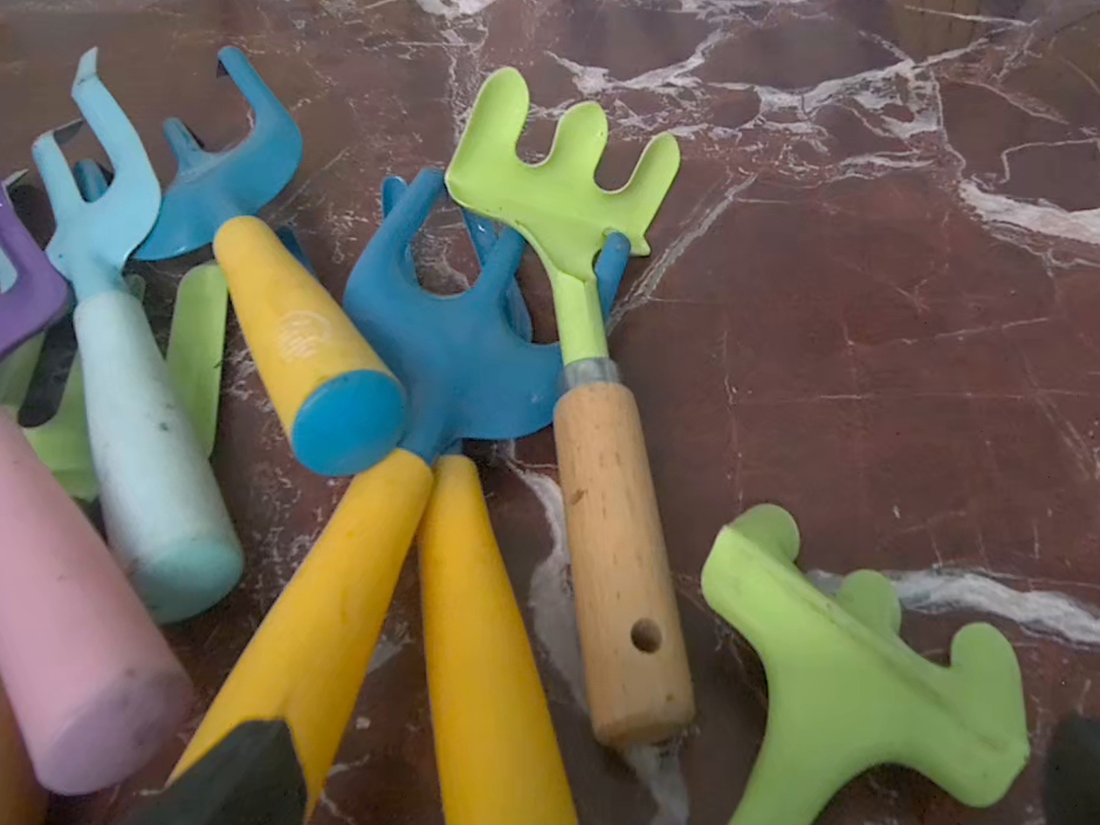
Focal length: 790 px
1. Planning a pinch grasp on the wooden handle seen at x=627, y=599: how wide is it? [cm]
2.2 cm.
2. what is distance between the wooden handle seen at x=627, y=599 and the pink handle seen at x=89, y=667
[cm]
10.5 cm.
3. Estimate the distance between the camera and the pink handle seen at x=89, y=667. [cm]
14.9 cm.
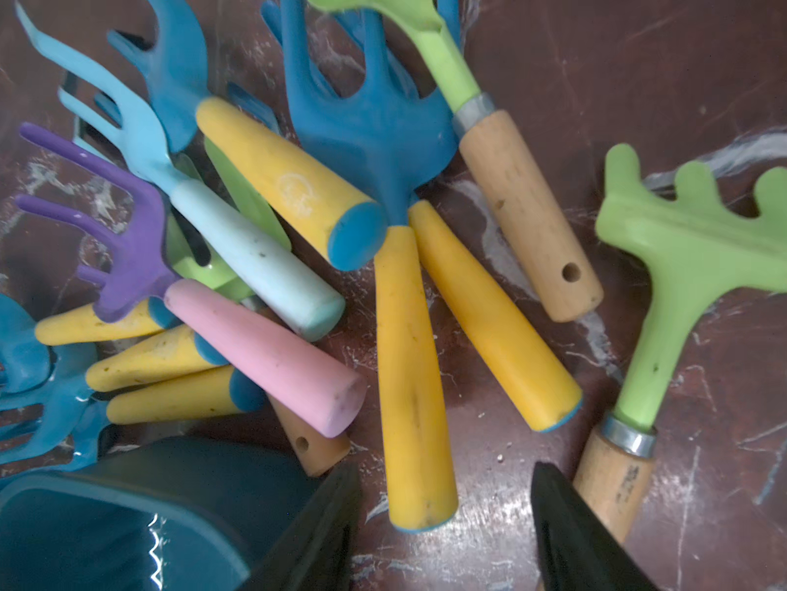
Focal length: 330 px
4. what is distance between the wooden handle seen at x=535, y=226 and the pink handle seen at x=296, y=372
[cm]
11.0 cm.
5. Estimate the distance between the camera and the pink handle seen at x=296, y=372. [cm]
13.5 cm.
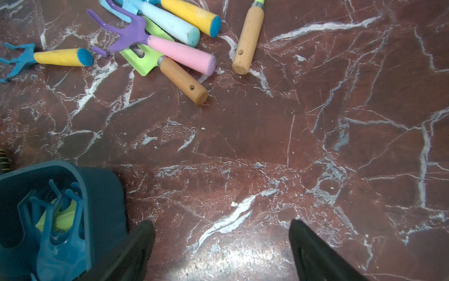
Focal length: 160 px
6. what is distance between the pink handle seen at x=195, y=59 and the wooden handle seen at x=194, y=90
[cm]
4.2 cm.
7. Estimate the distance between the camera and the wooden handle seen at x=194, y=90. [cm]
20.2 cm.
